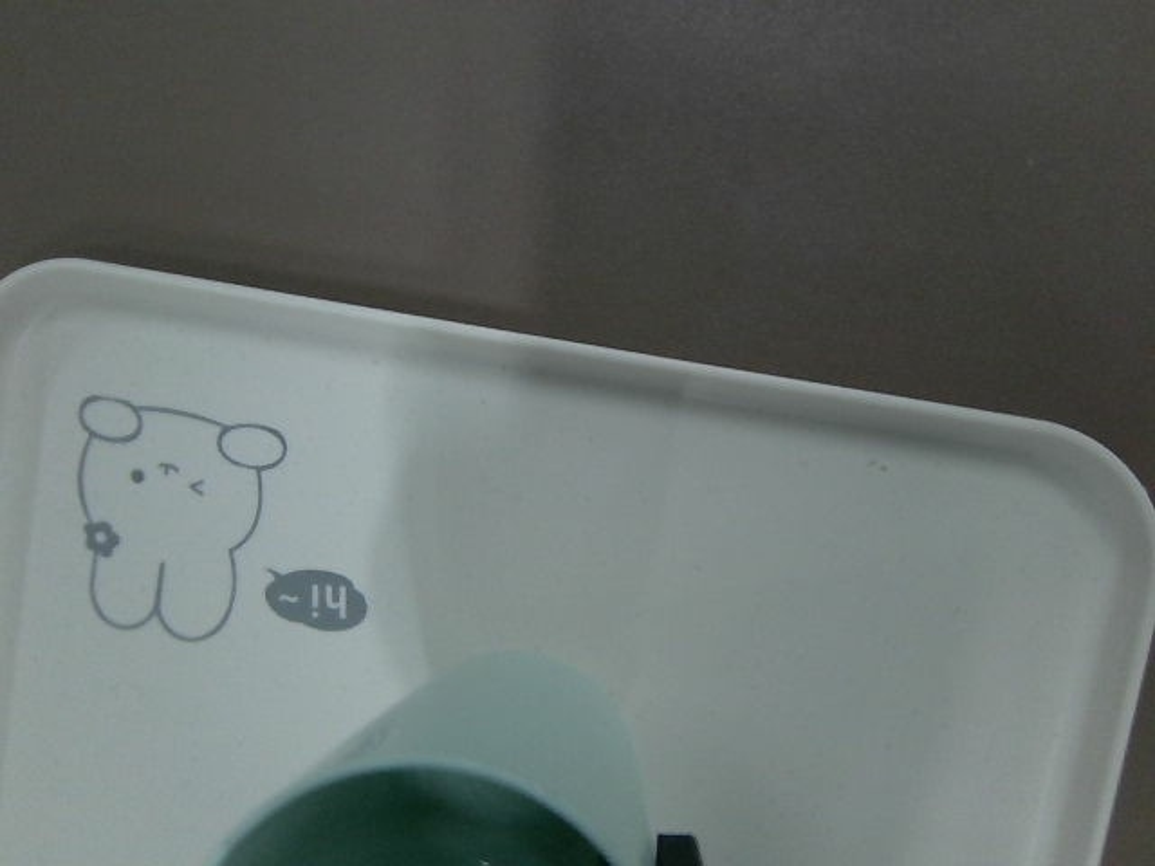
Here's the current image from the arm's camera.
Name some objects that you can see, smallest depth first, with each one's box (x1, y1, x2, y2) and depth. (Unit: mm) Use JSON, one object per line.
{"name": "light green cup", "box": [218, 653, 655, 866], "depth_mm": 155}
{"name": "white rectangular tray", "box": [0, 260, 1155, 866], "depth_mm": 228}

